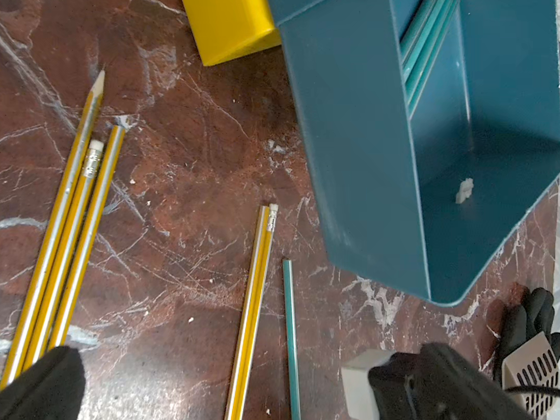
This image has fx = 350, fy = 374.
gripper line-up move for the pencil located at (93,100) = left 85 millimeters and up 31 millimeters
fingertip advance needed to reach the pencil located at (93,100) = 124 millimeters
